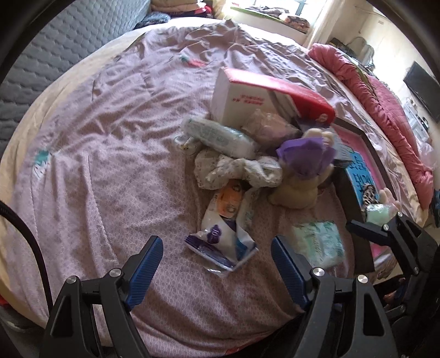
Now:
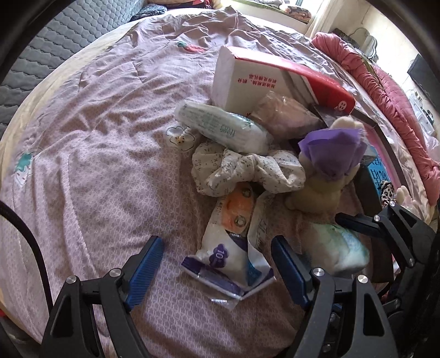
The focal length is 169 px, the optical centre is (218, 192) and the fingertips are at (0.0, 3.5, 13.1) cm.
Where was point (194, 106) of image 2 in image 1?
[197, 120]
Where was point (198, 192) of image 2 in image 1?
[199, 187]
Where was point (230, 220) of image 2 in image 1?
[223, 208]
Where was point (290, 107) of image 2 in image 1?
[274, 121]
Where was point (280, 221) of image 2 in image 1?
[264, 214]
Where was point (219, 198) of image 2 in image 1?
[215, 191]
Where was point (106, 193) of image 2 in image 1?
[125, 186]
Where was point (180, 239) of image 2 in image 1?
[185, 222]
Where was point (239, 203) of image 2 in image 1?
[230, 195]
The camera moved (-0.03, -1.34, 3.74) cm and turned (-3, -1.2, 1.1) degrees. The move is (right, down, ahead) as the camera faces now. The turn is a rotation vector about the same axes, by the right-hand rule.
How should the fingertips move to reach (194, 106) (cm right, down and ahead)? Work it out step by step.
Match in image 1: (197, 120)
Lens distortion: too large to triangulate
Depth by eye ≈ 12.6 cm
Right of the camera ≈ -2.0 cm
Down from the camera ≈ -7.1 cm
Offset = (right, down, depth) - fingertips = (-2.0, -7.1, 12.6) - (0.0, 3.5, 13.1) = (-2.0, -10.6, -0.5) cm
Between the fingers? no
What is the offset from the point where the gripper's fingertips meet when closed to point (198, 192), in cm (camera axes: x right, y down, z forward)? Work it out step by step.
Match in image 1: (199, 187)
Lens distortion: small
Corrected for the turn = (199, 187) rotated by (3, 1.2, -1.1) degrees = (202, 178)
Shift in y = 178 - 192 = -14 px
Pixels from centre = 178 - 192 = -14 px
Depth = (focal length * move down - pixels from centre * move ahead) / shift = (169 * (-1.34) - (-14) * 3.74) / (-14) = (-226.46 - (-52.36)) / (-14) = -174.1 / (-14) = 12.4 cm
Right of the camera = (x - centre x) * depth / focal length = (198 - 218) * 12.4 / 169 = -1.5 cm
Down from the camera = (y - centre y) * depth / focal length = (192 - 192) * 12.4 / 169 = 0.0 cm
Offset = (right, down, depth) - fingertips = (-1.5, 0.0, 12.4) - (0.0, 3.5, 13.1) = (-1.5, -3.5, -0.7) cm
Between the fingers? no
